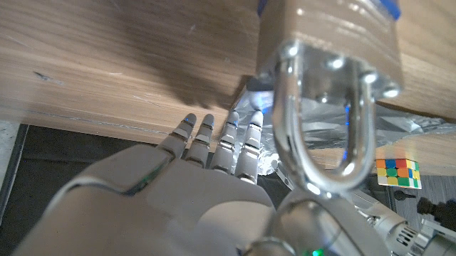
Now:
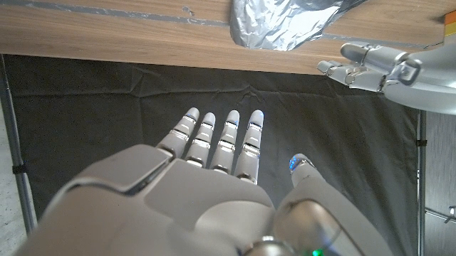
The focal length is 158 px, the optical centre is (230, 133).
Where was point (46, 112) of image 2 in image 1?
[47, 176]
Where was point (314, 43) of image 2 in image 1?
hidden
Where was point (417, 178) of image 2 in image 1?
out of view
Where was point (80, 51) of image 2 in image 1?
[98, 133]
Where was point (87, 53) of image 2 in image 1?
[102, 134]
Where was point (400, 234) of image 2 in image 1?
out of view
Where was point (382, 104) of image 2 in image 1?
hidden
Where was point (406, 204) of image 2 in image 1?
out of view
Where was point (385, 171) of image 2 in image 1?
out of view
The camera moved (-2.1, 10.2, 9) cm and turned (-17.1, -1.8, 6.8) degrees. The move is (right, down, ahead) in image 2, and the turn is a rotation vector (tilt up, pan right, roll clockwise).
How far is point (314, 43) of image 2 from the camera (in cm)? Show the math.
In image 1: hidden, so can't triangulate
Estimated depth: about 39.7 cm
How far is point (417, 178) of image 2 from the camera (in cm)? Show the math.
In image 1: out of view, so can't triangulate
Estimated depth: about 72.8 cm
